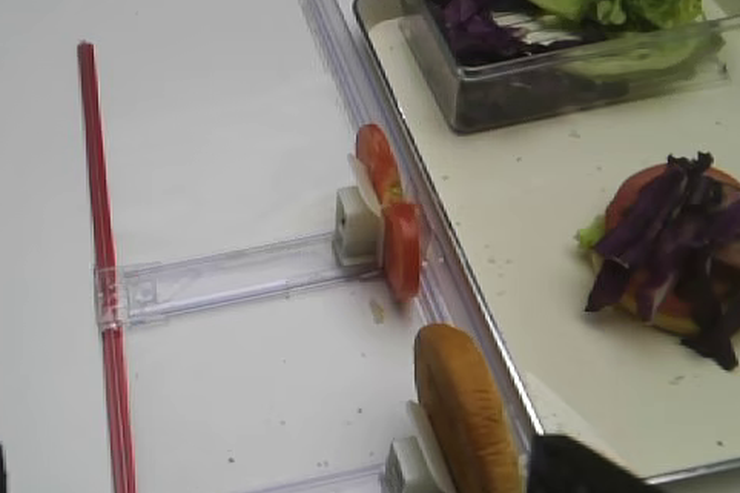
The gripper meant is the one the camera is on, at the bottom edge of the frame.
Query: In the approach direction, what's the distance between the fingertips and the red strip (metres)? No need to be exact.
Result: 0.26 m or so.
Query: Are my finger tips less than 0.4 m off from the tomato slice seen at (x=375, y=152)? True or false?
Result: true
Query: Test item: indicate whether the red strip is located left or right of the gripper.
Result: From what I can see, left.
